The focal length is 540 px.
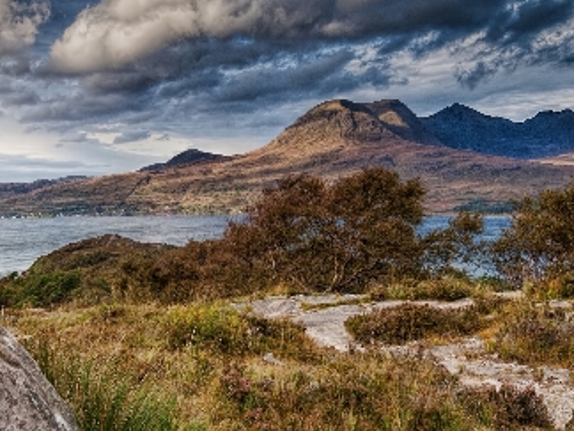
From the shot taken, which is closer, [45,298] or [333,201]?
[333,201]

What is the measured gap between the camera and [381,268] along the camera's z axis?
3641 cm

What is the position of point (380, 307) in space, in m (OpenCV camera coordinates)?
(2.76, 2.84, 17.17)

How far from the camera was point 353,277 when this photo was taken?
36240 millimetres

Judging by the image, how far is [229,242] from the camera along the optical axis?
42.0 m

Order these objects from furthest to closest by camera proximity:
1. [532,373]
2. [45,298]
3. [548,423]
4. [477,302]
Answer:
[45,298] > [477,302] > [532,373] > [548,423]

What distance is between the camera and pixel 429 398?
28.8ft

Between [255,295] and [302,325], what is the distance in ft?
23.3

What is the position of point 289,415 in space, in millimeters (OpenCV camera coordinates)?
(10, 2847, 7801)

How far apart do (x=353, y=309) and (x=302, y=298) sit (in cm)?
325

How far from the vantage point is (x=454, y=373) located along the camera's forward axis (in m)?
11.3

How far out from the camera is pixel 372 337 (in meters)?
14.3

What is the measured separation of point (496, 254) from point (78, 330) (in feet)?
95.8

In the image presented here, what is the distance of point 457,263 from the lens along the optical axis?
38262 mm

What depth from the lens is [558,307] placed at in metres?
15.6

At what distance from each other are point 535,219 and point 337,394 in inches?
1069

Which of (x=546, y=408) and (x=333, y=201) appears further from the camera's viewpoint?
(x=333, y=201)

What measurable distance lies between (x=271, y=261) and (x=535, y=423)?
101ft

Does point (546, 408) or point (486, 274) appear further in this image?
point (486, 274)

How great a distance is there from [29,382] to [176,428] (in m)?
3.51

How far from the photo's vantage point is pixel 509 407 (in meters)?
8.93

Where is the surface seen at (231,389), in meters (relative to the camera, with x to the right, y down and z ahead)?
(-0.92, 2.81, 8.75)

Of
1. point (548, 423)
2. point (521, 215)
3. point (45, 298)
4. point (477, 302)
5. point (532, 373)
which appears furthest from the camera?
point (45, 298)
